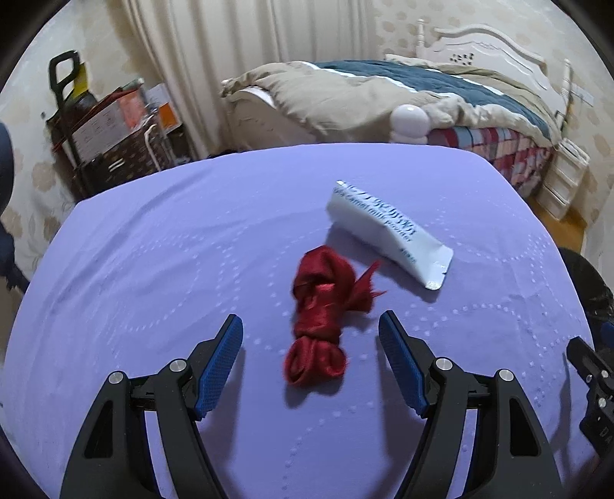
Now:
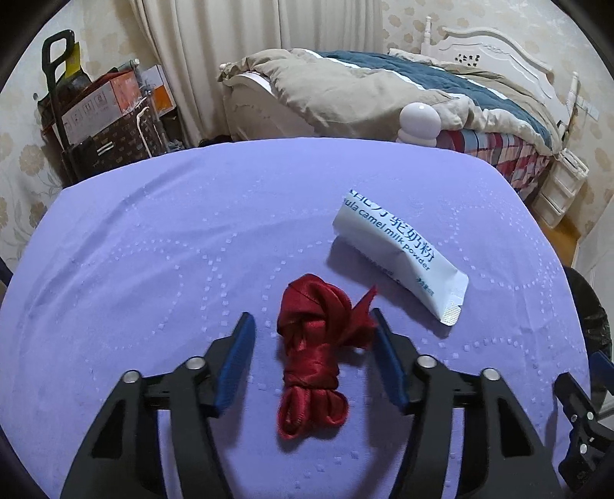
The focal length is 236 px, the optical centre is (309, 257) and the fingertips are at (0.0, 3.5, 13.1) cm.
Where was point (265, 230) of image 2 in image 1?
[271, 222]
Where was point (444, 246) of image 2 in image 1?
[430, 227]
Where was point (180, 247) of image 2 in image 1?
[197, 241]
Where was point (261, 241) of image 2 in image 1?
[268, 231]
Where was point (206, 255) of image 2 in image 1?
[220, 245]
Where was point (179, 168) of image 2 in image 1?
[190, 177]
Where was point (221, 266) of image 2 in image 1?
[233, 253]
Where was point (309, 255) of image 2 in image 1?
[310, 240]
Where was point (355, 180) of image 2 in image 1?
[349, 177]
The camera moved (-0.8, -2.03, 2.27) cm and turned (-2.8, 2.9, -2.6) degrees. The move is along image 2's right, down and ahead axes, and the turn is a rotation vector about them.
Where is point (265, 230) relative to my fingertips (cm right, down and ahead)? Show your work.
In image 1: (271, 222)
Lens distortion: small
Without the rotation = (271, 222) rotated by (2.8, -2.9, 2.6) degrees = (260, 208)
Disparity in y = 208 − 230 = -22 px
Pixels from centre = 208 − 257 = -49 px
Depth = (focal length × move down − pixels from centre × move ahead) / disparity = (236 × (-2.03) − (-49) × 2.27) / (-22) = (-479.08 − (-111.23)) / (-22) = -367.85 / (-22) = 16.7 cm
Right of the camera = (x − centre x) × depth / focal length = (265 − 309) × 16.7 / 236 = -3.1 cm
Down from the camera = (y − centre y) × depth / focal length = (230 − 257) × 16.7 / 236 = -1.9 cm
Offset = (right, down, depth) − fingertips = (-3.1, -1.9, 16.7) − (0.0, 3.5, 13.1) = (-3.1, -5.4, 3.6) cm
Between the fingers? no
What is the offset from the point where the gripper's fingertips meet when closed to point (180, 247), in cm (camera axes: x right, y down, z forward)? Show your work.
In image 1: (197, 241)
Lens distortion: significant, but it mostly cancels in the depth
Without the rotation = (197, 241) rotated by (2.8, -2.9, 2.6) degrees = (183, 223)
Disparity in y = 223 − 247 = -24 px
Pixels from centre = 223 − 257 = -34 px
Depth = (focal length × move down − pixels from centre × move ahead) / disparity = (236 × (-2.03) − (-34) × 2.27) / (-24) = (-479.08 − (-77.18)) / (-24) = -401.9 / (-24) = 16.7 cm
Right of the camera ≈ -10.2 cm
Down from the camera ≈ -0.8 cm
Offset = (right, down, depth) − fingertips = (-10.2, -0.8, 16.7) − (0.0, 3.5, 13.1) = (-10.2, -4.3, 3.6) cm
Between the fingers? no
